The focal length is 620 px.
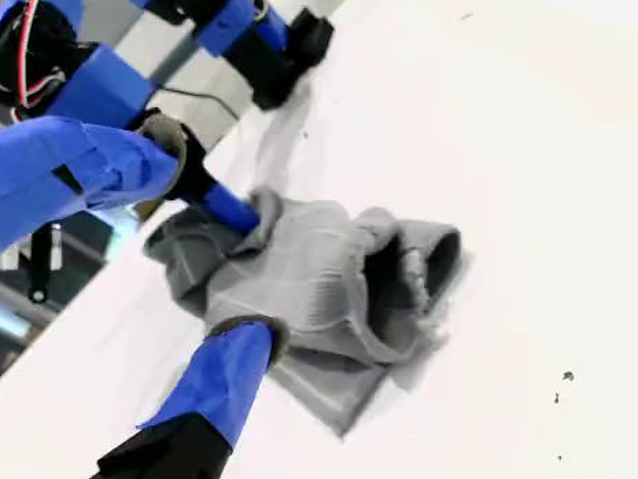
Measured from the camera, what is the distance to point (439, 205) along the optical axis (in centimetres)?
29.8

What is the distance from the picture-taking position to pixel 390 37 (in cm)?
42.9

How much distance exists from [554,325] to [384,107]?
205mm

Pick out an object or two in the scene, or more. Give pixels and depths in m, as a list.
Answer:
- towel (329, 282): 0.255 m

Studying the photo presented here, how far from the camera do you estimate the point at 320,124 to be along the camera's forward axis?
437 millimetres

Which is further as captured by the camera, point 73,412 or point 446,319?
point 73,412

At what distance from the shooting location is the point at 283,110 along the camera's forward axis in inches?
19.70

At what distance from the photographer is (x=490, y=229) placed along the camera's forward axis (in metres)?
0.265

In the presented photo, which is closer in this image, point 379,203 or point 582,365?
point 582,365

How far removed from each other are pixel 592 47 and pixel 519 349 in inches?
5.53

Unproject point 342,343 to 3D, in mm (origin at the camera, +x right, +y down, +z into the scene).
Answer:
(10, 43, 255)

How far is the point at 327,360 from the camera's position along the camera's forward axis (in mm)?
280

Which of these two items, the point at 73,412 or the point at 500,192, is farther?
the point at 73,412

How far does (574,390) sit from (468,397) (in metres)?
0.039

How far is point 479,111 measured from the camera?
31.2 centimetres

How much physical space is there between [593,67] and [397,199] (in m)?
0.108

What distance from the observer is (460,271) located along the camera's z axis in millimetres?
264

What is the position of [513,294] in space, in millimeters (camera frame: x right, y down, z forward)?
(75, 21, 238)
